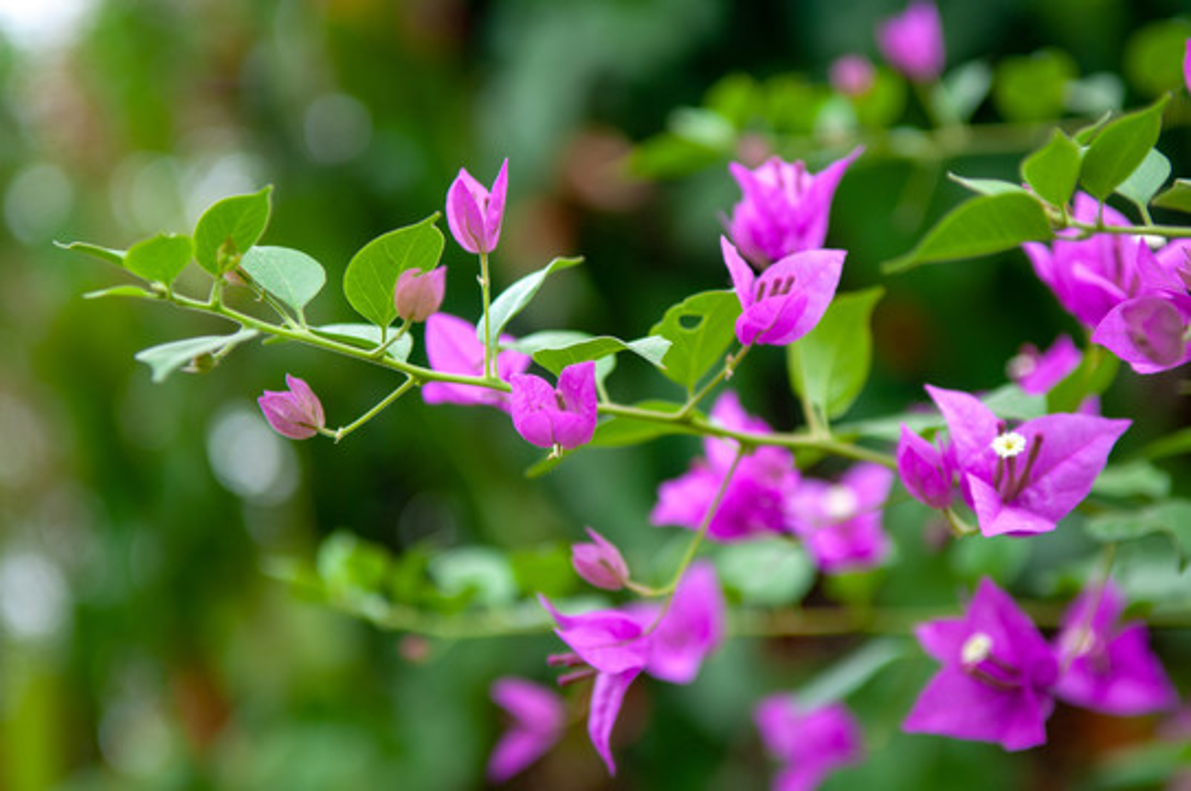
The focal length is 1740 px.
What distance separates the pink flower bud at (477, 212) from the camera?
approximately 41.0 cm
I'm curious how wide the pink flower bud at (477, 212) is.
approximately 1.4 cm
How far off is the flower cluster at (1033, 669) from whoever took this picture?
approximately 47.1 cm
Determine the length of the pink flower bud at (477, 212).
approximately 2.3 cm
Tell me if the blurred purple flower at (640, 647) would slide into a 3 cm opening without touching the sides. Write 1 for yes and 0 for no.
0
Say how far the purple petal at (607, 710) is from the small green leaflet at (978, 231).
approximately 15.3 cm
